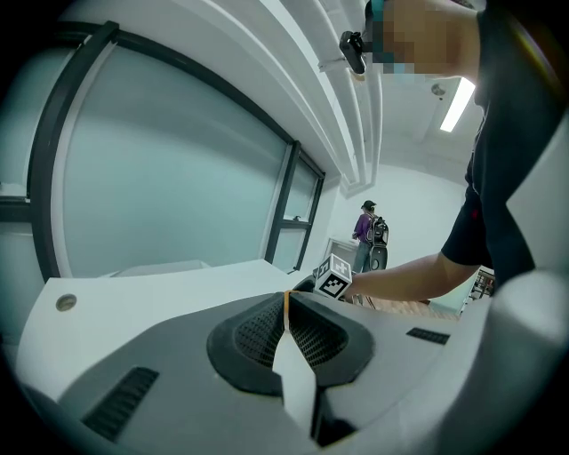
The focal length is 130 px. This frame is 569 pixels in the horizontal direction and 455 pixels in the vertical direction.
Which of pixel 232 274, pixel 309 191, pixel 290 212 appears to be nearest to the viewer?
pixel 232 274

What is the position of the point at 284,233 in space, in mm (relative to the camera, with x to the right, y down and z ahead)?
(-30, 87, 1745)

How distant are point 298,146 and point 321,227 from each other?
4.244 feet

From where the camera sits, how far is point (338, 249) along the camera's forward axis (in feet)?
9.65

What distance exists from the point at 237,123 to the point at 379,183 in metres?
2.89

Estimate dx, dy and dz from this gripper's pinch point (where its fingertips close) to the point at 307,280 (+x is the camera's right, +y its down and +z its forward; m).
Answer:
(0.060, 0.122, 0.307)

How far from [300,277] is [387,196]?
2.40 meters

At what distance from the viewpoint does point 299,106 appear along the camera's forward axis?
2.553 feet

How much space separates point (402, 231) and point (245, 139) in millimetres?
3040

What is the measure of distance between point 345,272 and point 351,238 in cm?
278.7

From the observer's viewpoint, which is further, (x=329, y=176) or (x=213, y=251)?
(x=329, y=176)

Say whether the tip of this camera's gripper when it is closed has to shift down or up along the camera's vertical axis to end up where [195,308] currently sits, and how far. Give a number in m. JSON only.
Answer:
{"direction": "down", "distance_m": 0.174}

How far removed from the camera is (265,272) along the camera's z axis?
2.053ft

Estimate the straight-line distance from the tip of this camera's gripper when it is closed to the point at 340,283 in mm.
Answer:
225

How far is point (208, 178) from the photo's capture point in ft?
2.61

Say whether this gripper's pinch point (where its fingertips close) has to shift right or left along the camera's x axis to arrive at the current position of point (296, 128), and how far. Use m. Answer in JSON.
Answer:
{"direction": "right", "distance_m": 0.085}

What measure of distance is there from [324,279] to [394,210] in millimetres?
2966

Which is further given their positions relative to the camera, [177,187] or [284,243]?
[284,243]

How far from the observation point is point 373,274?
305 mm

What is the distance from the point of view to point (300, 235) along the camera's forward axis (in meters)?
2.21

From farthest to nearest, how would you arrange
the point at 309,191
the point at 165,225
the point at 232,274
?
the point at 309,191 > the point at 165,225 > the point at 232,274

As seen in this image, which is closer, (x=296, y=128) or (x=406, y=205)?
(x=296, y=128)

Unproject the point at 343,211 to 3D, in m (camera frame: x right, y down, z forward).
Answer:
(1.296, -0.354, 2.893)

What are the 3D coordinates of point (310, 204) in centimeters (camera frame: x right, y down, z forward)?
(39.9, -35.9, 216.2)

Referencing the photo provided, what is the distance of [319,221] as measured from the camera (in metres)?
2.17

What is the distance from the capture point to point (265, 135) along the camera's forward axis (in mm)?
1058

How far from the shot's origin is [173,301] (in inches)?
11.08
